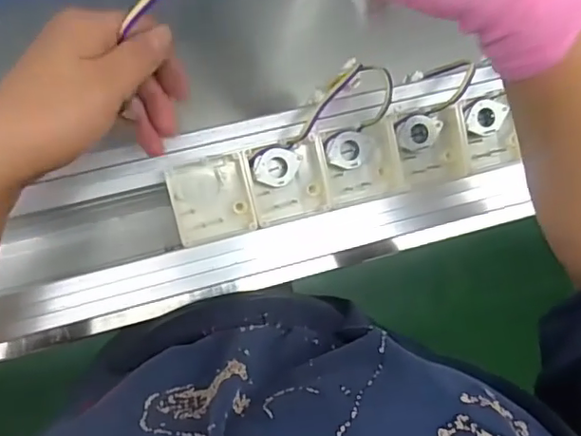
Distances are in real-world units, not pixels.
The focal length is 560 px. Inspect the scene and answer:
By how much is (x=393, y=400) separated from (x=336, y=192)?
0.175 m

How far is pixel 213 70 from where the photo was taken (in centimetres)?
70.1

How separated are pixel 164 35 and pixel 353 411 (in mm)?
202

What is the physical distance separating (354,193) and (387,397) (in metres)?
0.175

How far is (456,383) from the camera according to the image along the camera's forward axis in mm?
254

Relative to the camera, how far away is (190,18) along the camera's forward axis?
2.136 ft

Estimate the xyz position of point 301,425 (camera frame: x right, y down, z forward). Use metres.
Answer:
(0.005, 0.090, 0.238)

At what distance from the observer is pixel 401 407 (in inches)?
9.38

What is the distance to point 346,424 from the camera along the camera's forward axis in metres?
0.235

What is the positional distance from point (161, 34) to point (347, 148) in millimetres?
146

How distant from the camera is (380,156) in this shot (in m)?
0.396

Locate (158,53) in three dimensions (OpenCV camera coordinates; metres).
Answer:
(-0.066, -0.080, 0.284)

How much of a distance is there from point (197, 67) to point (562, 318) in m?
0.513

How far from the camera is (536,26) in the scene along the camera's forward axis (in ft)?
0.779

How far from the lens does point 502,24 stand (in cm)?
24.3

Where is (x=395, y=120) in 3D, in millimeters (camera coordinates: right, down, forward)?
(69, -64, 382)

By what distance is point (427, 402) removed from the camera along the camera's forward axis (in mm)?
239
